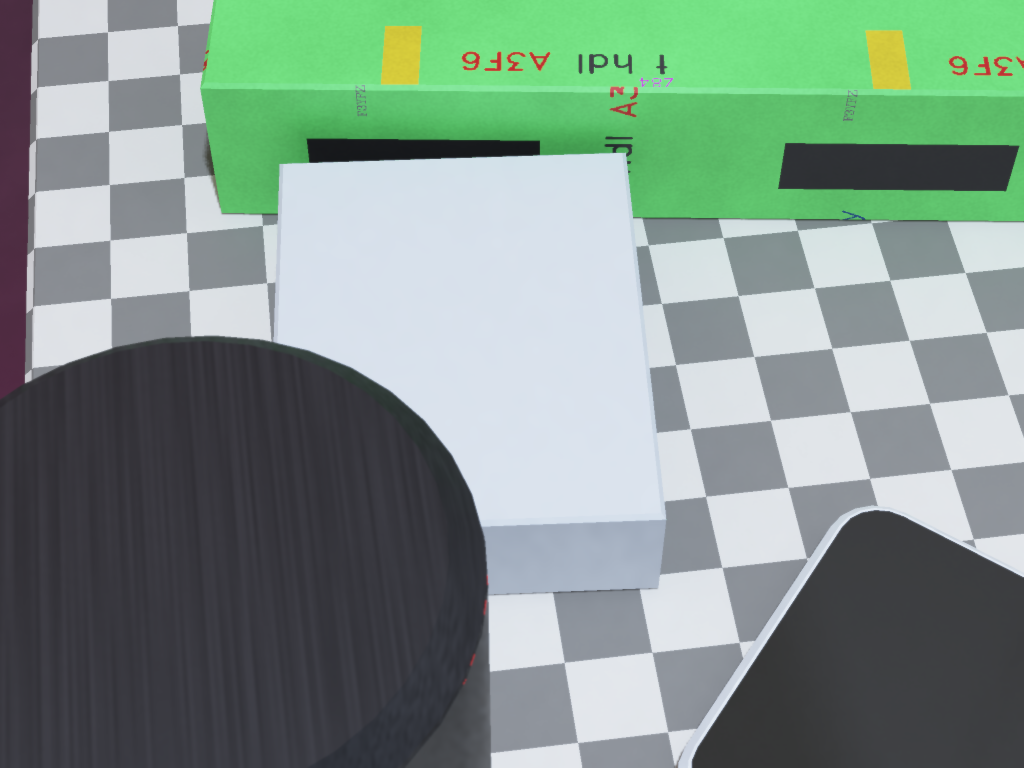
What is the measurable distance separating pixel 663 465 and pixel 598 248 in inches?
1.64

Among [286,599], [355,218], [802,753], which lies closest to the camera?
[286,599]

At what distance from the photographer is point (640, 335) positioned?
13.90 inches

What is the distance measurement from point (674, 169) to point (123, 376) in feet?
0.613

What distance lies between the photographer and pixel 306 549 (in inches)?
8.26

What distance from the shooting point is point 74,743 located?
19.6 cm

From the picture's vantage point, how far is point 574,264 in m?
0.363

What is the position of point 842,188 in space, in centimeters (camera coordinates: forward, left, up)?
(39.3, -6.6, 3.9)

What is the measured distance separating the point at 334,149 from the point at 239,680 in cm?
20.1

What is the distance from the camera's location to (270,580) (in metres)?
0.207

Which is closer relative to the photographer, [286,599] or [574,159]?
[286,599]

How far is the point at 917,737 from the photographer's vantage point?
1.057 feet

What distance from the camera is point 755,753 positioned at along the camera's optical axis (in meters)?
0.321

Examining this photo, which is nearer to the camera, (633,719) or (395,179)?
(633,719)

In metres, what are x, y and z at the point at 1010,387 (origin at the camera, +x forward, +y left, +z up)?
(0.376, -0.094, -0.001)

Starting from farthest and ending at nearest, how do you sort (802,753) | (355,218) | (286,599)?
1. (355,218)
2. (802,753)
3. (286,599)

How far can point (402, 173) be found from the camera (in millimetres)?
377

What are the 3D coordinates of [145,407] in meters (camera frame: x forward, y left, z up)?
(0.221, 0.041, -0.003)

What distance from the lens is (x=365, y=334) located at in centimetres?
35.3

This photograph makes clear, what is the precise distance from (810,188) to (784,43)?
3.0cm

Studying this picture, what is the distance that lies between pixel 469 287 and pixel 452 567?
0.510 feet

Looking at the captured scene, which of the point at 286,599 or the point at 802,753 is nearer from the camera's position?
the point at 286,599

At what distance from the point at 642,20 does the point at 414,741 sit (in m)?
0.215
